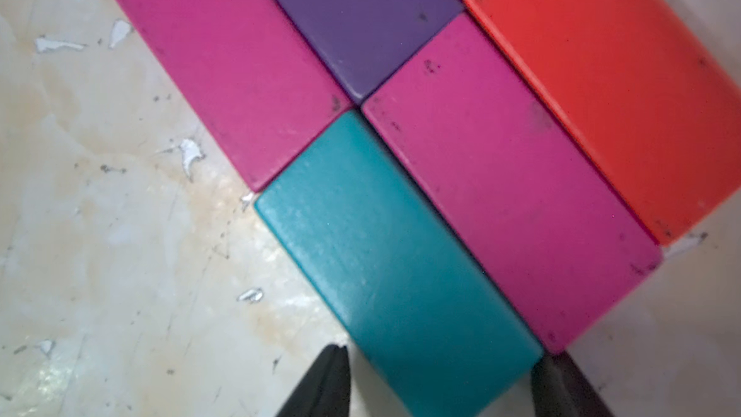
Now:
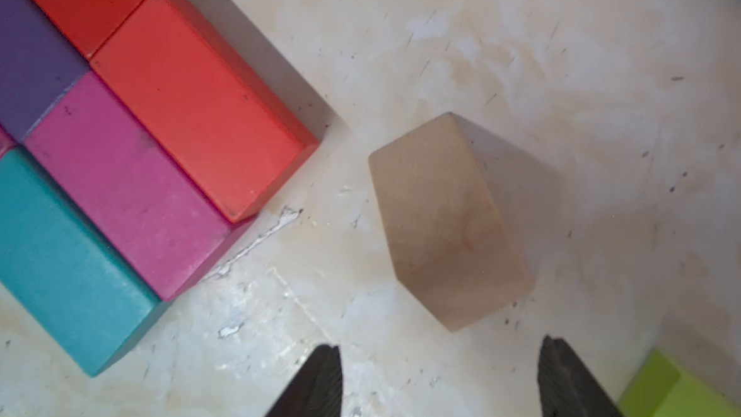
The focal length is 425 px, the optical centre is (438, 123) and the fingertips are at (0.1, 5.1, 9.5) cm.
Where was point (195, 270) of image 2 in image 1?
[597, 314]
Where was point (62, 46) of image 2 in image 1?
out of view
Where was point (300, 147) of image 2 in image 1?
out of view
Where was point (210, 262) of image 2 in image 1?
[616, 302]
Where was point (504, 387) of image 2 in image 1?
out of view
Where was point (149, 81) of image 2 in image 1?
[551, 29]
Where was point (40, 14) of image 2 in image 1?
out of view
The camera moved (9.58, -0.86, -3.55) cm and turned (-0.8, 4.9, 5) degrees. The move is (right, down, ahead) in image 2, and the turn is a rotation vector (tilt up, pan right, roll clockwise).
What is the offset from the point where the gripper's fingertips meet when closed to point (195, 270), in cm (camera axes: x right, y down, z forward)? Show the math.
Match in image 1: (597, 314)
Lens distortion: small
With the camera's turn undone = (597, 314) rotated by (0.8, -4.9, -5) degrees = (571, 289)
Disparity in x = 571 - 195 = 376 px
Pixels from centre = 571 - 438 = 133 px
Depth = (focal length · move right - pixels from centre · move ahead) / disparity = (425 · 9.58 - 133 · (-3.55)) / 376 = (4071.5 - (-472.15)) / 376 = 4543.65 / 376 = 12.1 cm
Right of the camera ≈ -6.9 cm
Down from the camera ≈ 3.9 cm
From the fingertips = (right, down, depth) - fingertips = (-6.9, 3.9, 12.1) - (0.1, 5.1, 9.5) = (-7.0, -1.2, 2.6) cm
Would the fingertips close on that exact spot? no
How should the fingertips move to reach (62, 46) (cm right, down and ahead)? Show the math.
Match in image 1: out of view, so can't triangulate
Estimated depth ≈ 12.2 cm
Right of the camera ≈ -10.8 cm
Down from the camera ≈ -2.0 cm
From the fingertips = (right, down, depth) - fingertips = (-10.8, -2.0, 12.2) - (0.1, 5.1, 9.5) = (-10.9, -7.1, 2.7) cm
Would the fingertips close on that exact spot? no
